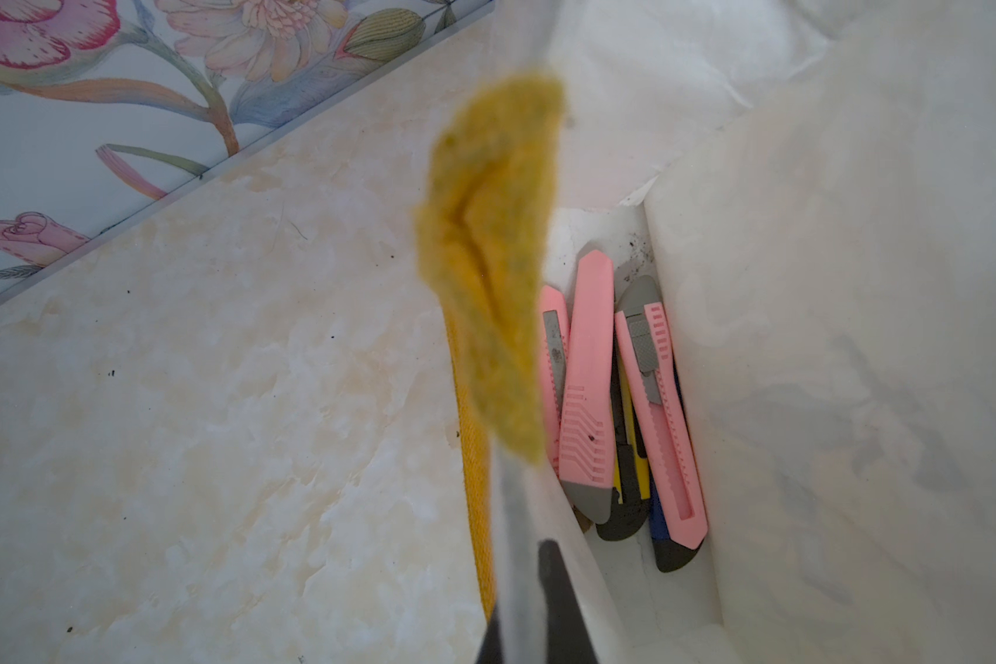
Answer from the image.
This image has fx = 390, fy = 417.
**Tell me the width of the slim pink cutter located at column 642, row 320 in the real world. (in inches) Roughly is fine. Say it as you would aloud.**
One inch

